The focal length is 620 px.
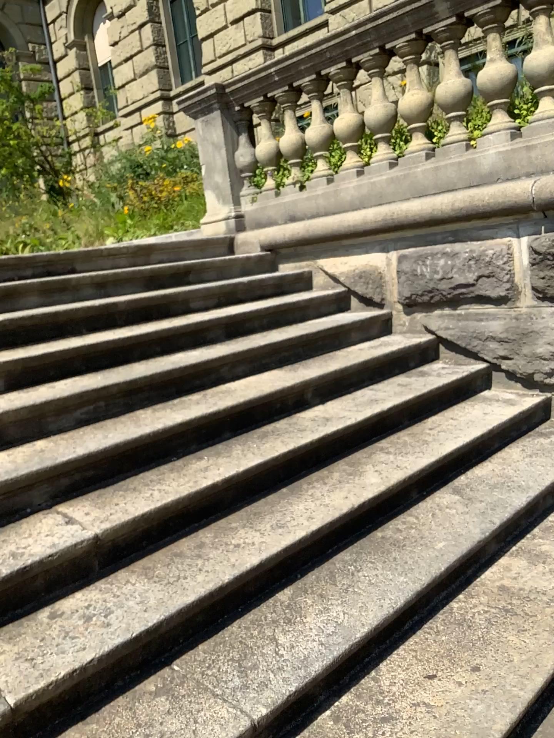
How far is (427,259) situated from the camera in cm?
339

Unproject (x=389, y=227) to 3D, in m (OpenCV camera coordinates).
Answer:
(0.66, -0.77, 3.57)

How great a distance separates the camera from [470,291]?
332 cm

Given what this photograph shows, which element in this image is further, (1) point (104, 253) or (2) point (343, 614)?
(1) point (104, 253)

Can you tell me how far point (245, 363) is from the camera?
312cm

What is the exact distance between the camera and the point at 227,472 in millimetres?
2150

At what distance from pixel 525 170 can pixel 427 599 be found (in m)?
2.21

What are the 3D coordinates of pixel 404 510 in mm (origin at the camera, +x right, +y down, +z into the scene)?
(480, 559, 2318)

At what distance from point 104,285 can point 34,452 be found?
1.62 meters

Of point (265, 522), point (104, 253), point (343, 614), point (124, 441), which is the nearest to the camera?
point (343, 614)

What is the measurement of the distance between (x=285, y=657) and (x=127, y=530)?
2.02ft

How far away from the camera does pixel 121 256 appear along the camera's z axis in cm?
385

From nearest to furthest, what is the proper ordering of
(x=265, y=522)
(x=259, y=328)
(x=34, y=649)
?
(x=34, y=649)
(x=265, y=522)
(x=259, y=328)

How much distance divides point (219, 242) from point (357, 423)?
1.92 metres

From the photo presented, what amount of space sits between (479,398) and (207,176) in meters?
2.93

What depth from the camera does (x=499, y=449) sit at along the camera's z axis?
2.86 metres

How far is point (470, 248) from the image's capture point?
3225 mm

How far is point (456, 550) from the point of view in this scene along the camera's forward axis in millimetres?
2049

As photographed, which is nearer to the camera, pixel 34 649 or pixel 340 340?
pixel 34 649

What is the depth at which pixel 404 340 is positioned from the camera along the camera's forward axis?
3250 mm

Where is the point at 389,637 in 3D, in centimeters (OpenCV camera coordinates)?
(33, 80, 180)

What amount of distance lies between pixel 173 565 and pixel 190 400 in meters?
0.91
